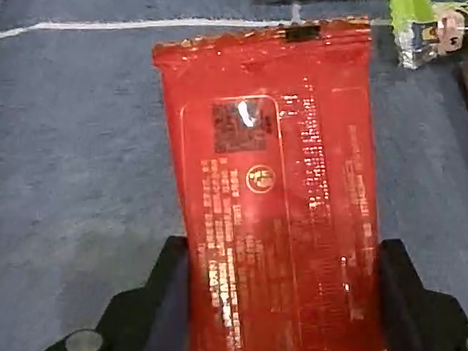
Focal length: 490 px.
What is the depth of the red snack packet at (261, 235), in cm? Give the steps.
Real size ≈ 4.4 cm
Opposite edges: (187, 242), (377, 225)
Size in the image = √((377 − 187)² + (242 − 225)²) = 191 px
Depth = focal length × real size / size in the image = 490 × 4.4 / 191 = 11.3 cm
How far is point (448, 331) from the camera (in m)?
0.078
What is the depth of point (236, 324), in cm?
10.4
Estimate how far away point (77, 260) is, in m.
0.147
